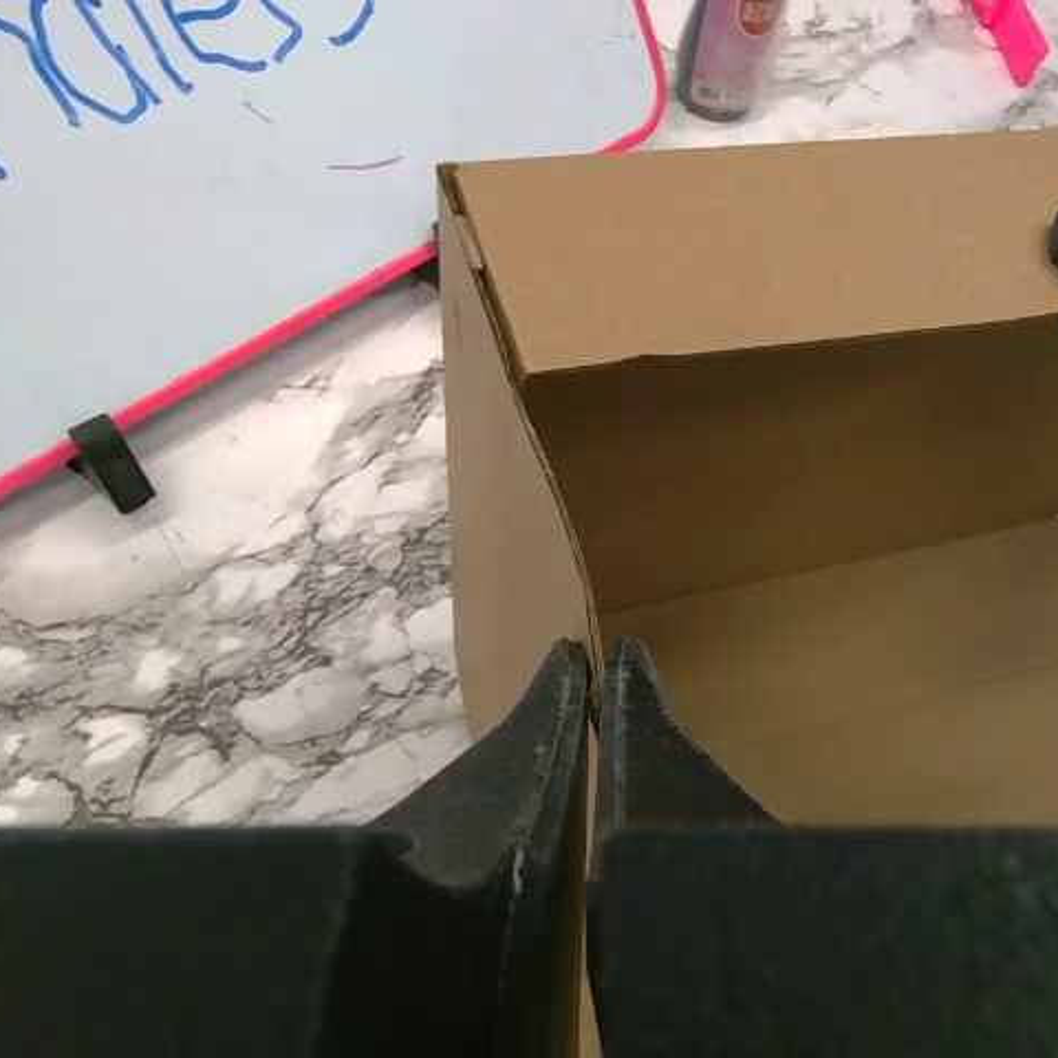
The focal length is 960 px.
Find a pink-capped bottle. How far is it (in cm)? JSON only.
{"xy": [713, 78], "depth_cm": 46.9}
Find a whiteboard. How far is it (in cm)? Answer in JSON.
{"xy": [45, 192], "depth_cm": 28.8}
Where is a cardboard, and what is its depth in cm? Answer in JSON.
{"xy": [812, 472], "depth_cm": 30.6}
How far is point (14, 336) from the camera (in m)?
0.290
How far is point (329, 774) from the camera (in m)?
0.300
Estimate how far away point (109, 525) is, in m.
0.323
